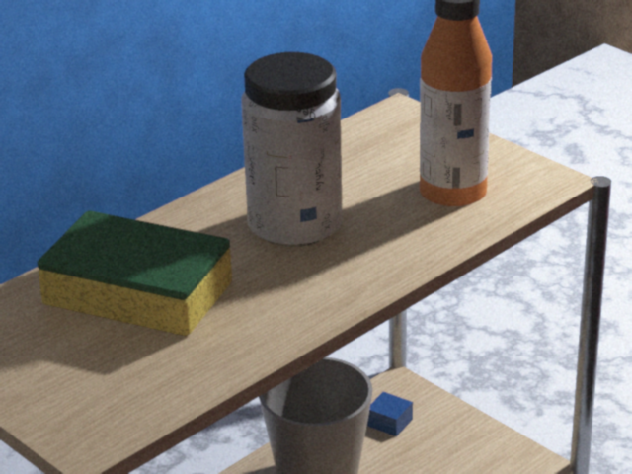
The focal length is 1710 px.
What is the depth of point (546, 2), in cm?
211.4
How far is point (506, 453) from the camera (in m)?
1.397
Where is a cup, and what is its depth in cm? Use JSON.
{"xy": [316, 404], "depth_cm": 137.6}
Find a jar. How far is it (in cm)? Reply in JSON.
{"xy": [292, 148], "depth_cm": 112.6}
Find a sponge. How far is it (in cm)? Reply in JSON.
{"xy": [135, 272], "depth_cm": 108.8}
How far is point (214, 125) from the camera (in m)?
1.876
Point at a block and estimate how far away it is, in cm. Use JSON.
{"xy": [390, 414], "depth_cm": 141.4}
